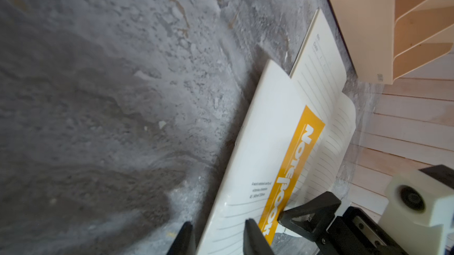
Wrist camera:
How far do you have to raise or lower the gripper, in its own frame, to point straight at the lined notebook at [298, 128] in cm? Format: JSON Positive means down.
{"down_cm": -0.7}

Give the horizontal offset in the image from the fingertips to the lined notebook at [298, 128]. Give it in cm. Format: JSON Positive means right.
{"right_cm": 7.9}

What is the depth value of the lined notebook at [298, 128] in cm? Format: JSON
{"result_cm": 17.8}

